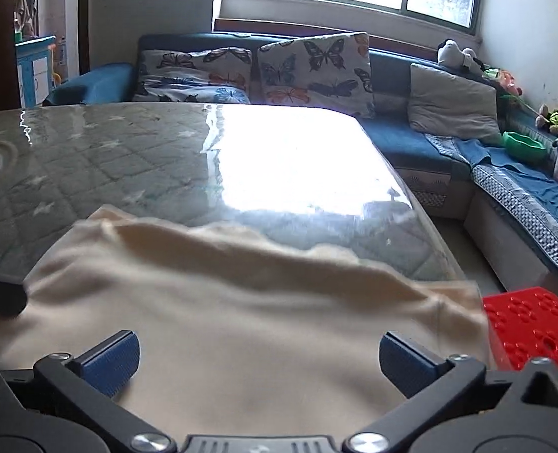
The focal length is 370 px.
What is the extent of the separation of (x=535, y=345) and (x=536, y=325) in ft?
0.163

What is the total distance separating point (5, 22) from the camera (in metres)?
1.760

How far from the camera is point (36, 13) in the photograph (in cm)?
294.9

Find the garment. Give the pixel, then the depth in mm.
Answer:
(239, 313), 181 mm

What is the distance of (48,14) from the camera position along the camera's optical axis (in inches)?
125.04

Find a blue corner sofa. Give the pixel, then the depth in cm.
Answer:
(535, 193), 128.0 cm

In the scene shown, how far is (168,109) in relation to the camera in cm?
55.9

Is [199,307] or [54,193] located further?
[54,193]

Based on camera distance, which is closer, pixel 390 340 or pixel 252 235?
pixel 390 340

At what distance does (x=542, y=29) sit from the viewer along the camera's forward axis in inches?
66.67

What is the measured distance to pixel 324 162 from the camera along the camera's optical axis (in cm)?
41.6

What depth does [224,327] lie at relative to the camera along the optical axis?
171mm

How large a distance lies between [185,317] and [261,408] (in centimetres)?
6.1

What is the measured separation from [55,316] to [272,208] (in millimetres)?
202

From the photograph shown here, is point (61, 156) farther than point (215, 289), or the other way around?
point (61, 156)

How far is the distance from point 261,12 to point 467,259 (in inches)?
83.94

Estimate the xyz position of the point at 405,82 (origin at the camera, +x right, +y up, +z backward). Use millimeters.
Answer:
(736, 839, -1959)

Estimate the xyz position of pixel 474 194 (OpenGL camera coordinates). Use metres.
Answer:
(0.893, 0.152, -1.527)

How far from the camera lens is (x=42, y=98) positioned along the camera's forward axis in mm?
2948
